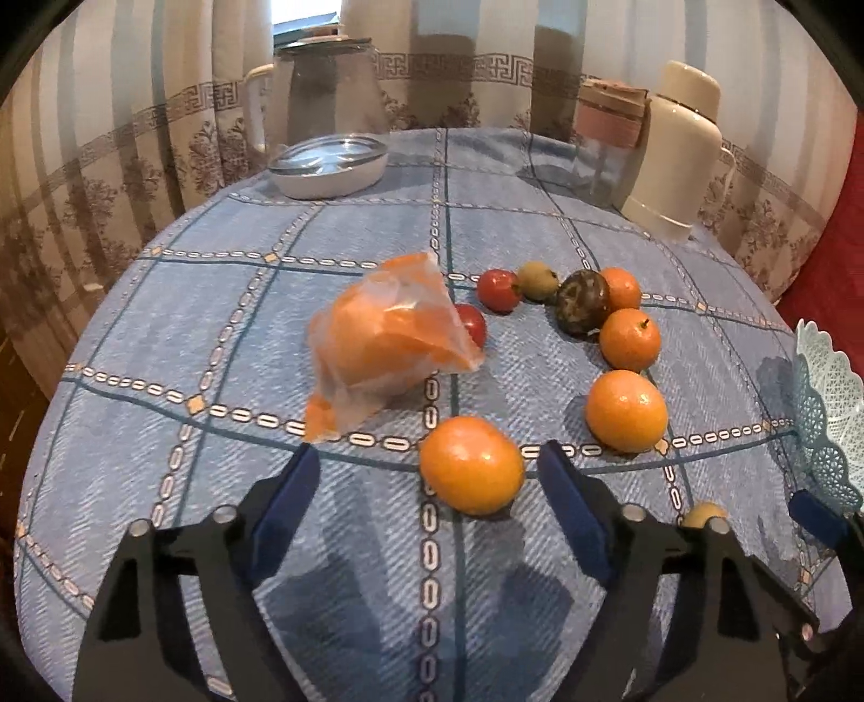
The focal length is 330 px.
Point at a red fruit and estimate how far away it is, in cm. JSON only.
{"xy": [499, 291], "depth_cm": 19.8}
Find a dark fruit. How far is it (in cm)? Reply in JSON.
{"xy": [583, 305], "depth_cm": 18.5}
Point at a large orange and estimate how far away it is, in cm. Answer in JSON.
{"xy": [475, 468], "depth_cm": 11.0}
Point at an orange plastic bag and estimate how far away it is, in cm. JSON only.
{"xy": [394, 330], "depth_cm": 12.8}
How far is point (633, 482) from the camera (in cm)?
13.4
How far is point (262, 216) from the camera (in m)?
0.280
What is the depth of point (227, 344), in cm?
17.3
